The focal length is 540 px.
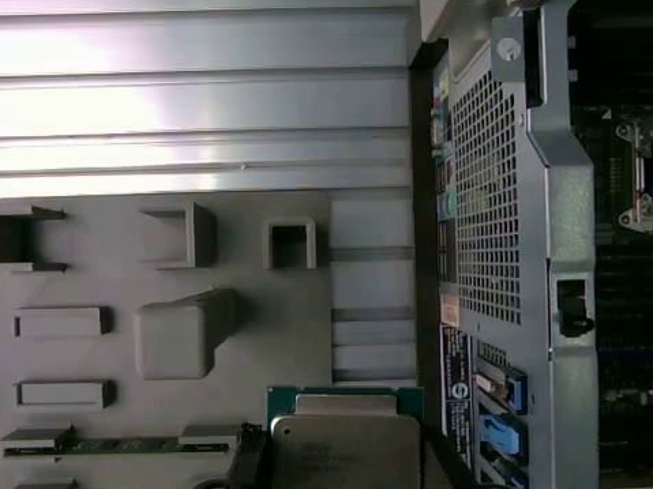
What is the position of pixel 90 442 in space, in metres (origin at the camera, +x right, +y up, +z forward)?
(-0.150, -0.126, 0.334)

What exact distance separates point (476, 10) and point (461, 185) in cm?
8.6

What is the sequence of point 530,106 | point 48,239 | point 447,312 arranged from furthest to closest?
point 48,239
point 447,312
point 530,106

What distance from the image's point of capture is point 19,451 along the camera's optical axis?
31.6 centimetres

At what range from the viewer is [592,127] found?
0.338 metres

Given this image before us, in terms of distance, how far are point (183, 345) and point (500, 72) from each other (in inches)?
6.21

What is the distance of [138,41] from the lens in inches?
13.91

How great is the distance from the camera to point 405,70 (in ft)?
1.173

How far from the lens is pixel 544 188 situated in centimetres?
18.9

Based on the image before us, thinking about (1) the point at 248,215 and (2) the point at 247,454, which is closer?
(2) the point at 247,454

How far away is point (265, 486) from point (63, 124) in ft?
0.973

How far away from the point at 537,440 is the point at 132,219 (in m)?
0.264

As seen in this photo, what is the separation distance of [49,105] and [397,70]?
0.748 feet

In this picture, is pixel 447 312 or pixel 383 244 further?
pixel 383 244

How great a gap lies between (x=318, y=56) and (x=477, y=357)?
216mm

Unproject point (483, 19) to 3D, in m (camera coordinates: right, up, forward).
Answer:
(0.080, 0.114, 0.279)

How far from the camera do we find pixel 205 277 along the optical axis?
34.4 cm

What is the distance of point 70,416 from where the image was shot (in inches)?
13.30

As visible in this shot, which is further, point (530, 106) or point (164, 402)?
point (164, 402)

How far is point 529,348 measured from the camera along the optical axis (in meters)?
0.204

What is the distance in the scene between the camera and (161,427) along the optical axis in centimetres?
34.1

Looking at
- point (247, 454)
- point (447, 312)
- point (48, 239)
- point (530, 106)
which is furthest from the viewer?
point (48, 239)

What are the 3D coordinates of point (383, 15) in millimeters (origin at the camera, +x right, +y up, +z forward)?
(37, 149, 358)
